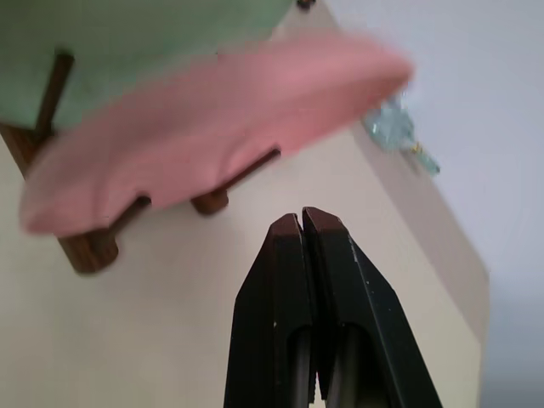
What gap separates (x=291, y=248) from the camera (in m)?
0.07

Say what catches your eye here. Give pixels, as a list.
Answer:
- pink plate (212, 127)

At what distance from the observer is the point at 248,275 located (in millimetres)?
70

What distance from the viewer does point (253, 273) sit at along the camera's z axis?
7.0 cm

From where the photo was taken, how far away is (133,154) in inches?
3.29

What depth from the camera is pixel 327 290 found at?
0.06 meters

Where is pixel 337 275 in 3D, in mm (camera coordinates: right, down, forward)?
(13, 14, 65)

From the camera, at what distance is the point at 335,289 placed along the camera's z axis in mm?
62

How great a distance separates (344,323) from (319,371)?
14 millimetres

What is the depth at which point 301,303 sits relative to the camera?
62mm

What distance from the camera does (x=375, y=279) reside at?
66 millimetres

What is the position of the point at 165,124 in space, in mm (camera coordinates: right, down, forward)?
(-24, -18, 78)
